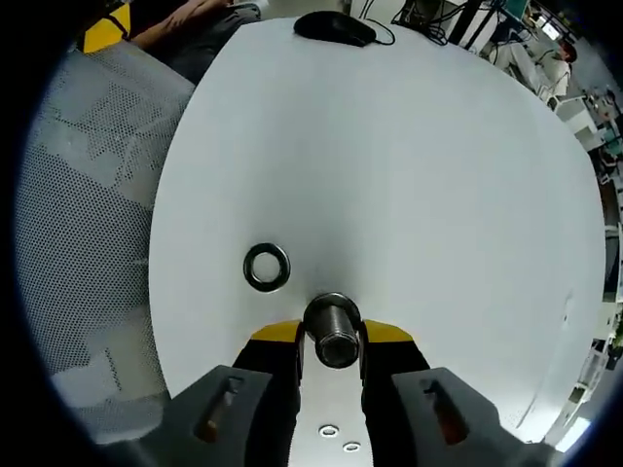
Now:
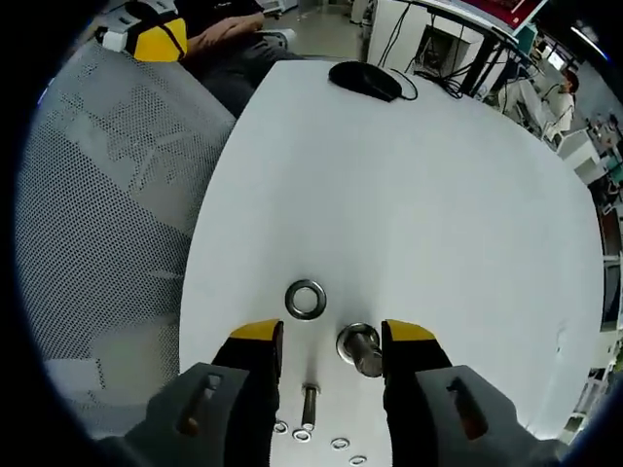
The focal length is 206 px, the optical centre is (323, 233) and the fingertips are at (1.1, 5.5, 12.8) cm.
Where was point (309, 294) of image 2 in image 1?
[269, 260]
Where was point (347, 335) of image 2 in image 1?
[317, 308]
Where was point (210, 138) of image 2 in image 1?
[169, 111]
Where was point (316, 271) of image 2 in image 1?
[277, 232]
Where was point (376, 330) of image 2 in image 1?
[355, 303]
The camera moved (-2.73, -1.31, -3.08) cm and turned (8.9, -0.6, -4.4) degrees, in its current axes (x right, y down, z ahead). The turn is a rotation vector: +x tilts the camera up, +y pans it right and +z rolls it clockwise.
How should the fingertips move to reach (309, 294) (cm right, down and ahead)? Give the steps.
In image 1: (269, 260)
Lens distortion: small
Corrected for the turn = (269, 260) rotated by (-8.9, 0.6, 4.4) degrees = (266, 289)
Parallax in x = 266 - 309 = -43 px
Pixels from centre = 266 - 323 = -57 px
Depth = (focal length * move right - pixels from centre * move ahead) / parallax = (206 * (-2.73) - (-57) * (-3.08)) / (-43) = (-562.38 - 175.56) / (-43) = -737.94 / (-43) = 17.2 cm
Right of the camera ~ -1.2 cm
Down from the camera ~ 5.3 cm
From the fingertips = (right, down, depth) - fingertips = (-1.2, 5.3, 17.2) - (1.1, 5.5, 12.8) = (-2.3, -0.2, 4.4) cm
Would the fingertips close on that exact spot? no
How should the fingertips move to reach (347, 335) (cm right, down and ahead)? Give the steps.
In image 1: (317, 308)
Lens distortion: small
Corrected for the turn = (317, 308) rotated by (-8.9, 0.6, 4.4) degrees = (311, 346)
Parallax in x = 311 - 347 = -36 px
Pixels from centre = 311 - 323 = -12 px
Depth = (focal length * move right - pixels from centre * move ahead) / parallax = (206 * (-2.73) - (-12) * (-3.08)) / (-36) = (-562.38 - 36.96) / (-36) = -599.34 / (-36) = 16.6 cm
Right of the camera ~ 2.1 cm
Down from the camera ~ 9.1 cm
From the fingertips = (right, down, depth) - fingertips = (2.1, 9.1, 16.6) - (1.1, 5.5, 12.8) = (1.0, 3.6, 3.8) cm
Would the fingertips close on that exact spot? no
